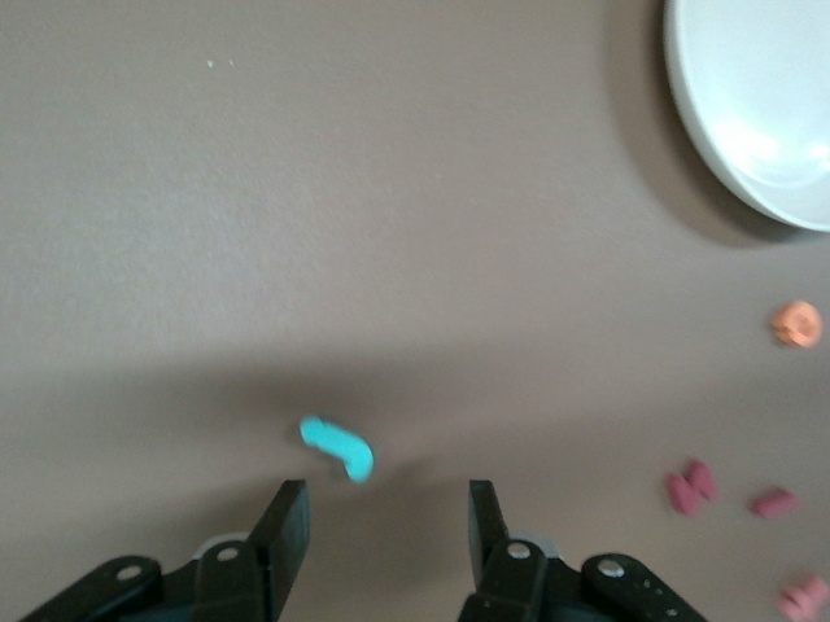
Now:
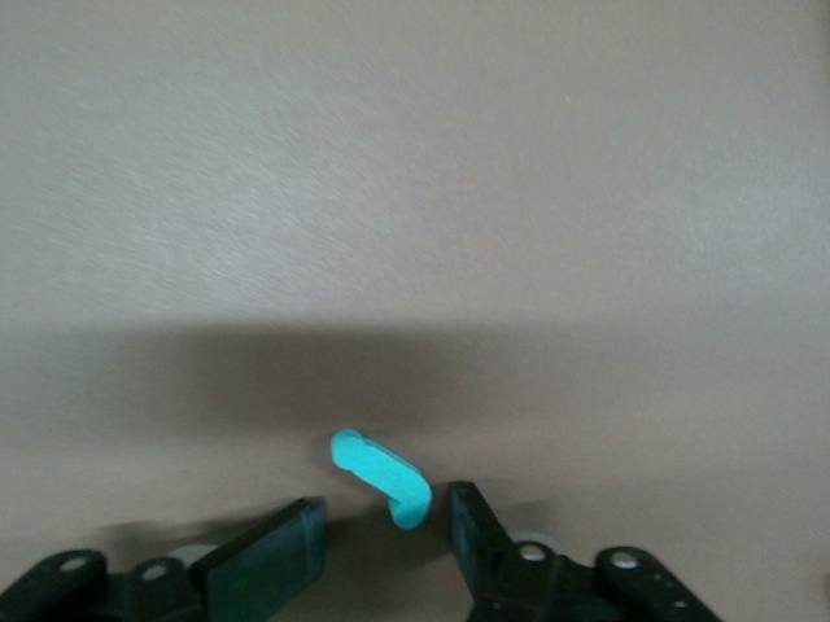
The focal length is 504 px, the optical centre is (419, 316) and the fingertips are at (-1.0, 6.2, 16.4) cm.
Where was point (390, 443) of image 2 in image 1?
[341, 422]
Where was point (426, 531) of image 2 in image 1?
[372, 483]
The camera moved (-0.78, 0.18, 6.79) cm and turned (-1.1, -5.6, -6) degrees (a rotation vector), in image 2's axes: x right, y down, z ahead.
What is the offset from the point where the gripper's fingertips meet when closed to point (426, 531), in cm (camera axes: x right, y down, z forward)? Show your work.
Match in image 1: (372, 483)
Lens distortion: small
With the camera's turn undone = (372, 483) rotated by (1.1, 5.6, 6) degrees = (405, 468)
Shift in y = 468 − 531 = -63 px
Pixels from centre = 468 − 316 = 152 px
Depth = (focal length × move down − pixels from centre × move ahead) / shift = (504 × 0.18 − 152 × 6.79) / (-63) = (90.72 − 1032.08) / (-63) = -941.36 / (-63) = 14.9 cm
Right of the camera = (x − centre x) × depth / focal length = (426 − 419) × 14.9 / 504 = 0.2 cm
Down from the camera = (y − centre y) × depth / focal length = (531 − 316) × 14.9 / 504 = 6.4 cm
Offset = (right, down, depth) − fingertips = (0.2, 6.4, 14.9) − (-1.0, 6.2, 16.4) = (1.2, 0.2, -1.5) cm
Between the fingers? yes
